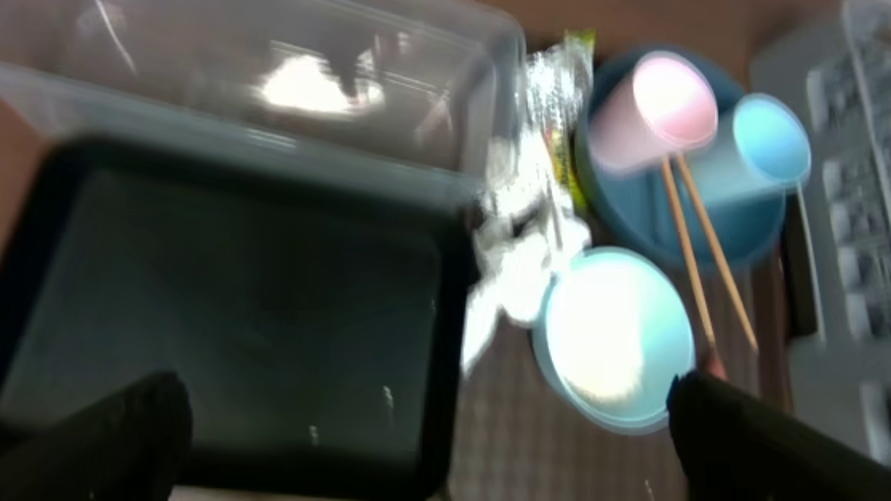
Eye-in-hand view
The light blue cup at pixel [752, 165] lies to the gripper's right.
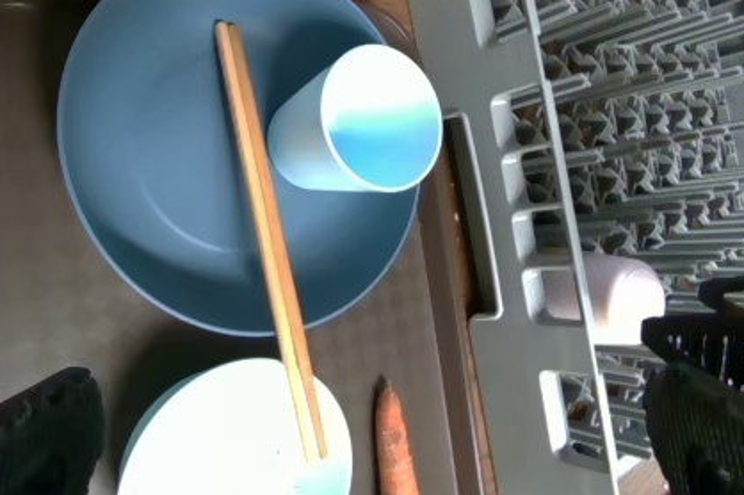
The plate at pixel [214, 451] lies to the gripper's left.
